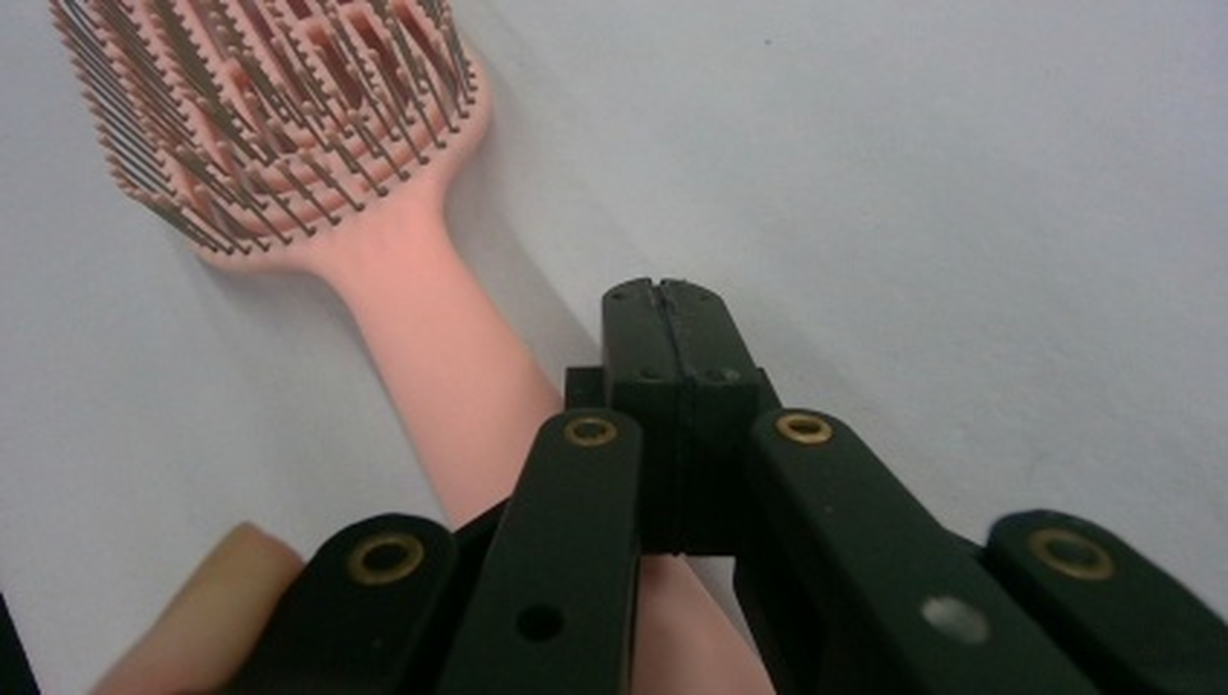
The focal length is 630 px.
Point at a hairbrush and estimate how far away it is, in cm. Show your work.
Position in the image: (291, 111)
Endpoints: (256, 270), (471, 55)
Size in pixels = √((471 − 256)² + (270 − 55)²) = 304 px
Real size ≈ 5.9 cm
Distance from the camera = focal length × real size / size in pixels = 630 × 5.9 / 304 = 12.2 cm
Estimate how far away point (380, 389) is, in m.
0.124
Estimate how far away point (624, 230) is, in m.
0.131
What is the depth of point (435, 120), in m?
0.122
